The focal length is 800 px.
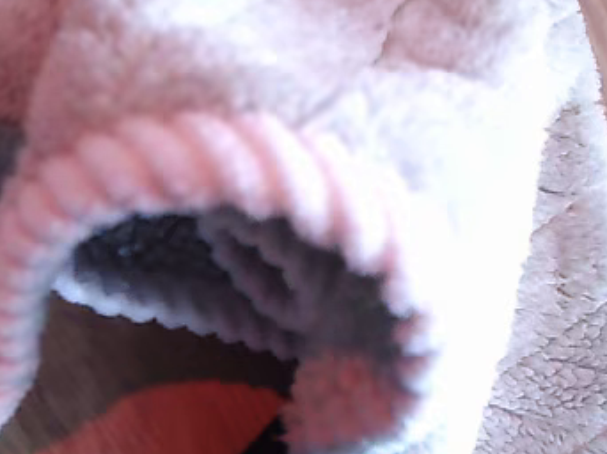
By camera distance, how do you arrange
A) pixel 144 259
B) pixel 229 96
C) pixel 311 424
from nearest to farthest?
pixel 229 96, pixel 311 424, pixel 144 259

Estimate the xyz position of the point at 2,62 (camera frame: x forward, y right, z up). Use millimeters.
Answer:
(137, -51, 28)

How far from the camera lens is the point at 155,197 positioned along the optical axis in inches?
3.24

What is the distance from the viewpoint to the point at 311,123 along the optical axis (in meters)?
0.086

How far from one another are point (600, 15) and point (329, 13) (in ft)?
0.439

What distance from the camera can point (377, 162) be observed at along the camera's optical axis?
0.087 m

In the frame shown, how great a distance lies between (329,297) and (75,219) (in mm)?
48

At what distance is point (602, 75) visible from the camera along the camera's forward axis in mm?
215

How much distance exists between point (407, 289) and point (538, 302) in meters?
0.094

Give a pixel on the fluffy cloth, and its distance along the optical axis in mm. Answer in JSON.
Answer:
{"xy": [277, 78], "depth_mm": 91}

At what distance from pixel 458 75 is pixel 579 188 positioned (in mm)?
82

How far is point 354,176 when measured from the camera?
0.276 ft

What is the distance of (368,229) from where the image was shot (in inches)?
3.29

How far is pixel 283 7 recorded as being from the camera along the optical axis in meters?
0.112

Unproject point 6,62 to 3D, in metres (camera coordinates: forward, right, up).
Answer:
(0.137, -0.050, 0.028)

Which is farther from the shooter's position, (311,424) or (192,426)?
(192,426)

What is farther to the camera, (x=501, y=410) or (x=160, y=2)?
(x=501, y=410)

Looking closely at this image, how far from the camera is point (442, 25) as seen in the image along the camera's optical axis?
11.7 centimetres
